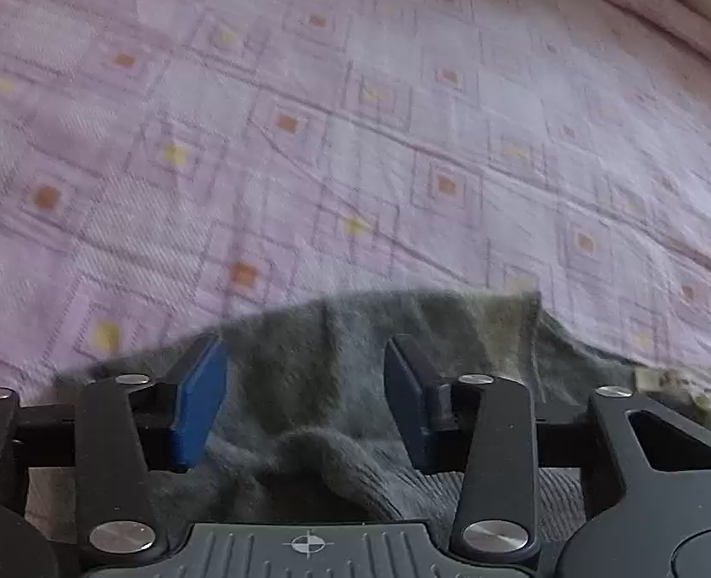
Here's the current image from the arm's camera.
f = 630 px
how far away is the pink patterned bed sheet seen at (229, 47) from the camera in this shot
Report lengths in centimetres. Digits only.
29.4
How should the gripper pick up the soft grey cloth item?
Pinch a raised fold gently, then lift slowly.
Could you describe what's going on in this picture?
A dark gripper with two blue-padded jaws is held open over a crumpled grey cloth item with a ribbed section. The cloth lies on a pink sheet printed with squares, some with orange or yellow centres.
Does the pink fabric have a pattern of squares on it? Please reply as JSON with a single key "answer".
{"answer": "yes"}
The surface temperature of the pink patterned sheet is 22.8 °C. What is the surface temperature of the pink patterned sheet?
22.8 °C
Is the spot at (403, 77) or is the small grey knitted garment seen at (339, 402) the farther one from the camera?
spot at (403, 77)
